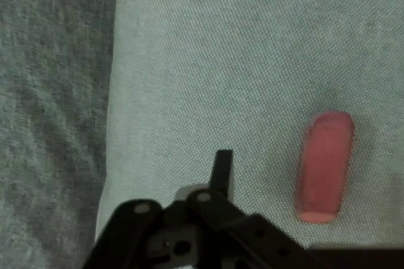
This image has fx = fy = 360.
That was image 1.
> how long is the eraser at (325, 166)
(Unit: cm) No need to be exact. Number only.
6
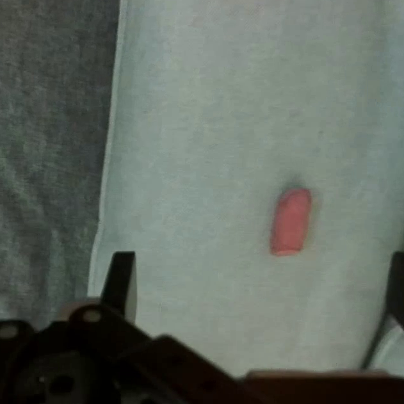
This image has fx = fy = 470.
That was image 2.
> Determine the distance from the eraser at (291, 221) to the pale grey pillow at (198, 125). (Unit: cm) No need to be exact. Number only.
10
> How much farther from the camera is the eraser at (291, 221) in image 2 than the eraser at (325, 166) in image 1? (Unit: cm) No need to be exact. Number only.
18
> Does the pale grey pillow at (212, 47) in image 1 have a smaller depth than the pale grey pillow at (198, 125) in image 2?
Yes
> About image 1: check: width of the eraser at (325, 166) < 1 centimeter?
No
